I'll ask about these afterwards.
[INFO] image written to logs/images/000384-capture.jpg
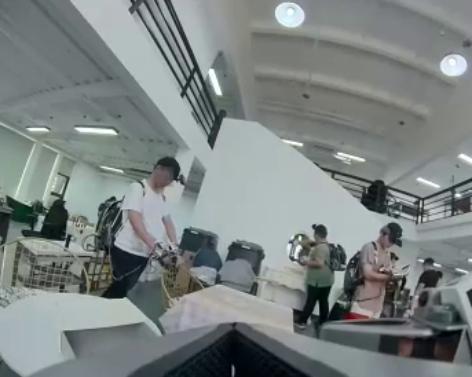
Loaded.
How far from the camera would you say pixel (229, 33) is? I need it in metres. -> roughly 4.07 m
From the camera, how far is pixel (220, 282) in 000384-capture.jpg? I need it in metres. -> roughly 2.19 m
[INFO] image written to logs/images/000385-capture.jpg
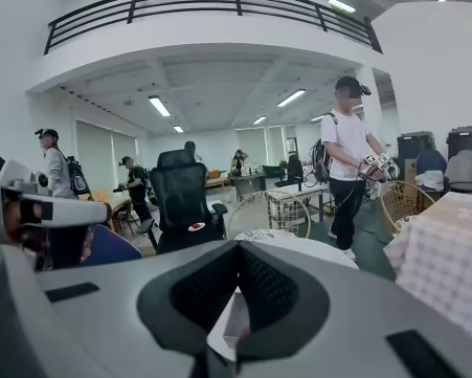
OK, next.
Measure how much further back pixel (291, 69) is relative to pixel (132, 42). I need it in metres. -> roughly 1.32 m
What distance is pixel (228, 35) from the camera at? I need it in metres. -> roughly 1.32 m
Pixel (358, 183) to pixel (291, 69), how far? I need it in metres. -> roughly 2.71 m
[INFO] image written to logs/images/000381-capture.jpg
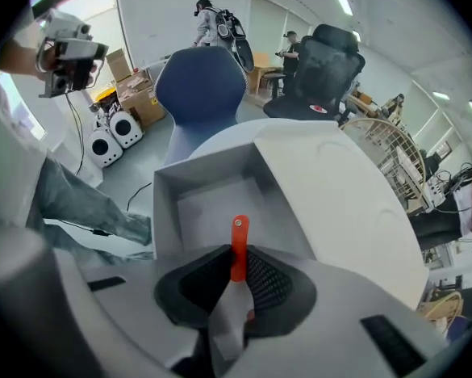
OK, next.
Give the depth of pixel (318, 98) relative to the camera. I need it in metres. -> roughly 0.75 m
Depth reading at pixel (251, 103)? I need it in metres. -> roughly 2.19 m
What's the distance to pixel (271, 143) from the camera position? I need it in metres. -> roughly 0.13 m
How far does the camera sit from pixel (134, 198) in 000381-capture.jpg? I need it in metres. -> roughly 0.91 m
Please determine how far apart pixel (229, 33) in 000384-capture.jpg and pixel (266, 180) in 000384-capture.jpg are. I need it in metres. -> roughly 3.29 m
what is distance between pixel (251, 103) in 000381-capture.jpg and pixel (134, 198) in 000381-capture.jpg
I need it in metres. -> roughly 2.56 m
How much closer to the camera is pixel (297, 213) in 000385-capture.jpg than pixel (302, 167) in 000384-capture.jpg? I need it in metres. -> 2.13 m
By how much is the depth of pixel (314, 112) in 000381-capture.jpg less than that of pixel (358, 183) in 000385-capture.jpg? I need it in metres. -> 0.33 m
